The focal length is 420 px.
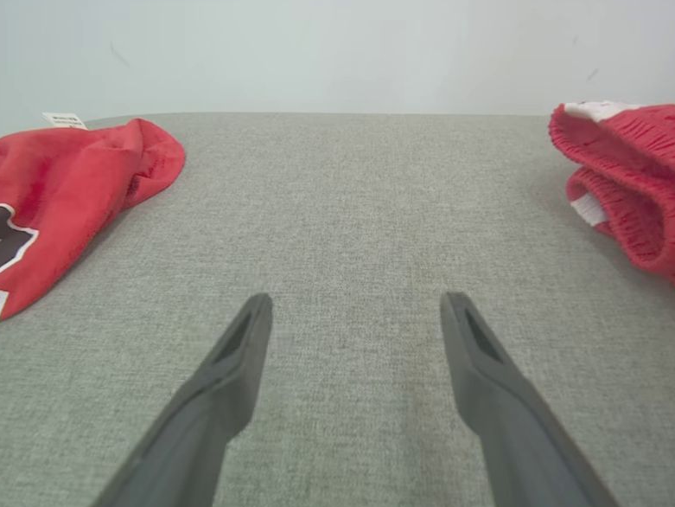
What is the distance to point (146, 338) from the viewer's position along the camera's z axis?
7.03 inches

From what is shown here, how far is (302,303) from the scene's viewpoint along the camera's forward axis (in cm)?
18.8

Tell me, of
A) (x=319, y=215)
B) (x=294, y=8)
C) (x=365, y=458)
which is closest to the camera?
(x=365, y=458)

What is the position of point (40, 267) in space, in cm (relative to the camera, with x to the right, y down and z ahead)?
(-14.4, 0.7, 20.5)

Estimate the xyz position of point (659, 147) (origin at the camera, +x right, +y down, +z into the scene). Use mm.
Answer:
(133, -44, 168)

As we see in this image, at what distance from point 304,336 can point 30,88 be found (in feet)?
2.12

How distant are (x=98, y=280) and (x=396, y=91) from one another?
451 millimetres

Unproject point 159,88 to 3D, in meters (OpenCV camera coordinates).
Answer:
(-0.235, -0.218, 0.582)

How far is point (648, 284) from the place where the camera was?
0.598 feet

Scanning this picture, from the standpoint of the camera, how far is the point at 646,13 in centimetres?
47.5

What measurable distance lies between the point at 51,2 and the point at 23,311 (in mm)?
519

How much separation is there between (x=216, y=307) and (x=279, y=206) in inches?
3.23

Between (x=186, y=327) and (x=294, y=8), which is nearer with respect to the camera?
(x=186, y=327)

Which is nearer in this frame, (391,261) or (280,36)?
(391,261)

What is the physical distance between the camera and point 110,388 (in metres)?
0.16

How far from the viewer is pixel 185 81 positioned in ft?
1.88

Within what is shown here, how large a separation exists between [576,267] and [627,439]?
0.09 metres

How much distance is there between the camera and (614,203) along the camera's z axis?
195mm

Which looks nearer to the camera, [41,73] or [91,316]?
[91,316]

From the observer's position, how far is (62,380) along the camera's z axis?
16.6 centimetres

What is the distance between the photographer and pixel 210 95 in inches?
22.78

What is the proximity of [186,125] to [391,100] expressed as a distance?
283mm

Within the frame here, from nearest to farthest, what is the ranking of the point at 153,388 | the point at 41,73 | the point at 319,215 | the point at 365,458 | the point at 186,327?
1. the point at 365,458
2. the point at 153,388
3. the point at 186,327
4. the point at 319,215
5. the point at 41,73
